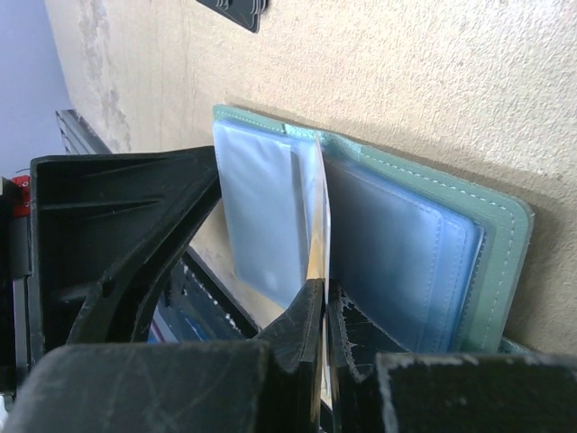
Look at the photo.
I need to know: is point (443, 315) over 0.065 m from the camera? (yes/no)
yes
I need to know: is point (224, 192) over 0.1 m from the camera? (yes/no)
yes
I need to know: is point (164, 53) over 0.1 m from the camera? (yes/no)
yes
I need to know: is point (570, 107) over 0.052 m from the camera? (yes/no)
yes
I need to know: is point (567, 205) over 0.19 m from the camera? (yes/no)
no
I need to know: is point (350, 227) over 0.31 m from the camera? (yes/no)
no
